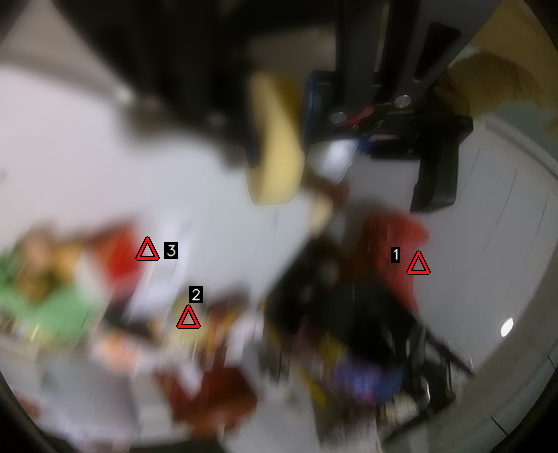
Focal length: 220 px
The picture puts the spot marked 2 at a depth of ten inches.
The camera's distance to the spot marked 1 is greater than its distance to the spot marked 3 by twenty-nine inches.
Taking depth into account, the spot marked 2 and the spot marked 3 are four inches apart.
